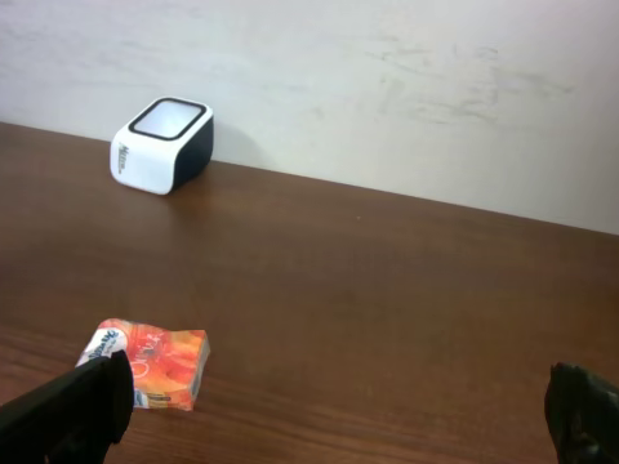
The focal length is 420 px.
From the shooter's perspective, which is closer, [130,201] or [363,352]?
[363,352]

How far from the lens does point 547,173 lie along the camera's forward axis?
572 mm

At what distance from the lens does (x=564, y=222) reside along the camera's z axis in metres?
0.602

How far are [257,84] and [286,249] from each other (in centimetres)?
26.2

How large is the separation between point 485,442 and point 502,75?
44.2 cm

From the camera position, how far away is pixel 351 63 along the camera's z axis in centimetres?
54.9

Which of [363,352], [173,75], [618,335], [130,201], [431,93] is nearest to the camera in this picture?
[363,352]

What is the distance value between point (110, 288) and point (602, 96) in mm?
609

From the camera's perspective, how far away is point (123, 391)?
99 millimetres

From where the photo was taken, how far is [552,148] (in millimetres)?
555

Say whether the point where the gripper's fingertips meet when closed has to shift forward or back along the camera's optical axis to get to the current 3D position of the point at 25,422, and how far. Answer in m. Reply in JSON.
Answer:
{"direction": "back", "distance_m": 0.026}

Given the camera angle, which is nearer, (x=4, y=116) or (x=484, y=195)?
(x=484, y=195)

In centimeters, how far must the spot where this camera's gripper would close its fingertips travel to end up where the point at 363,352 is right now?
25.3

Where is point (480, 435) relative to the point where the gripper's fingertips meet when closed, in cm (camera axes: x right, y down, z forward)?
(11.3, 10.5, 18.6)

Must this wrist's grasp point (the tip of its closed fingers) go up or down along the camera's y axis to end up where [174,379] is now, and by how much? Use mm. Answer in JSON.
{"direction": "down", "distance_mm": 58}

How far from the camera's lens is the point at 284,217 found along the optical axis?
0.517 m

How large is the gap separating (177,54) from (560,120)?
52.5 centimetres

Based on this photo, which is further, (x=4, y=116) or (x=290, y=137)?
(x=4, y=116)

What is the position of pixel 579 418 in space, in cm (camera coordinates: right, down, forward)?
(5.3, 3.6, 7.9)

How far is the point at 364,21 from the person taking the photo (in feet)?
1.712

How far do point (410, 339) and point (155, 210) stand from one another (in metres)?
0.323

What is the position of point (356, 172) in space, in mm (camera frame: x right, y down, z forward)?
(71, -89, 621)

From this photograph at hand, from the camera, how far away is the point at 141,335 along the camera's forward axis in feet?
0.956

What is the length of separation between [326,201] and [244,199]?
110 millimetres

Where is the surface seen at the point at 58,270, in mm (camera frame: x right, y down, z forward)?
(-225, 34, 385)

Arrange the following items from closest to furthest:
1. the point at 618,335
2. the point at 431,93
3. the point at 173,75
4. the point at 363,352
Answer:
the point at 363,352 → the point at 618,335 → the point at 431,93 → the point at 173,75

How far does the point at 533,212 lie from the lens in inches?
23.72
